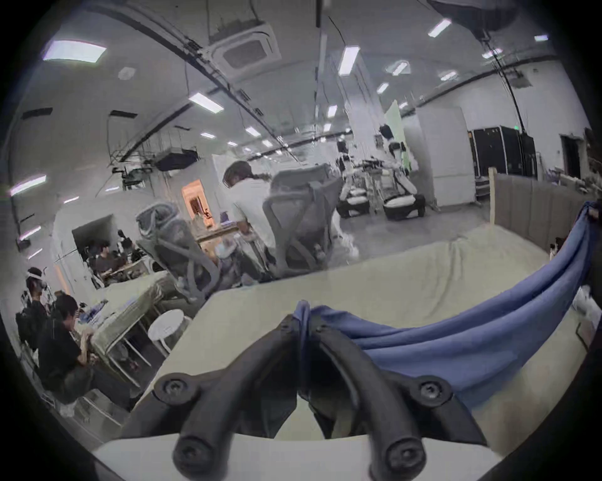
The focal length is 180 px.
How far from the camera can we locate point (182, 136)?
215.18 inches

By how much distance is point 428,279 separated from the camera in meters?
0.628

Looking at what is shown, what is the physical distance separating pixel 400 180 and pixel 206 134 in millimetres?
7390

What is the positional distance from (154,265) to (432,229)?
3.821 meters

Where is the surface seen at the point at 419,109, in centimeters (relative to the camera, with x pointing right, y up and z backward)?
(187.1, 210.1, -190.1)

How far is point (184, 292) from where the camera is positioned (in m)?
1.076

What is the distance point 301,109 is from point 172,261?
7.625m

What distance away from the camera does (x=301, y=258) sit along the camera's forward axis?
1068 mm

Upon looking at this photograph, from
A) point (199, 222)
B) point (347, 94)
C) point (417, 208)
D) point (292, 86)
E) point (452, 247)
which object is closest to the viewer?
point (452, 247)

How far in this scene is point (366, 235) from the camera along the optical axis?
246.9cm

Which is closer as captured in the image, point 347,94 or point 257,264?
point 257,264

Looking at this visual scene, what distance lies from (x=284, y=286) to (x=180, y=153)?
6.368 meters

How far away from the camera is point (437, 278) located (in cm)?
60.6

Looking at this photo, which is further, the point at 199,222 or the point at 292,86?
the point at 292,86

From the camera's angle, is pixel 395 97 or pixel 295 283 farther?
pixel 395 97

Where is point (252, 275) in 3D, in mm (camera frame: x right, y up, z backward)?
(-412, -289, -1447)

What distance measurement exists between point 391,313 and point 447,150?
3.107 m

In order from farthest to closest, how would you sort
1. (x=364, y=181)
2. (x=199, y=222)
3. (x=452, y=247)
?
(x=364, y=181) → (x=199, y=222) → (x=452, y=247)

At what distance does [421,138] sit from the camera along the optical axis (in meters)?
2.205

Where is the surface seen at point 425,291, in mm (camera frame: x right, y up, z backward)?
(489, -197, -575)

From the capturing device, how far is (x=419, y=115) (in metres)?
1.949

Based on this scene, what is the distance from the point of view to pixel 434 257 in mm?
740

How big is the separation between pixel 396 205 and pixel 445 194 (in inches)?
39.76
